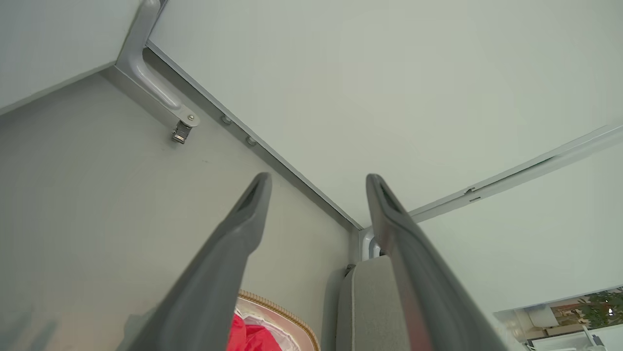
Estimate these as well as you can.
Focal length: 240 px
the spot at pixel 73,202 depth value (mm): 346
the spot at pixel 78,194 depth value (mm): 355
the spot at pixel 438,241 depth value (mm): 902
the spot at pixel 378,293 depth value (mm): 574
the spot at pixel 351,104 depth value (mm): 610
the spot at pixel 320,264 depth value (mm): 726
3D distance between the spot at pixel 351,104 and the spot at pixel 320,264 (mm): 476
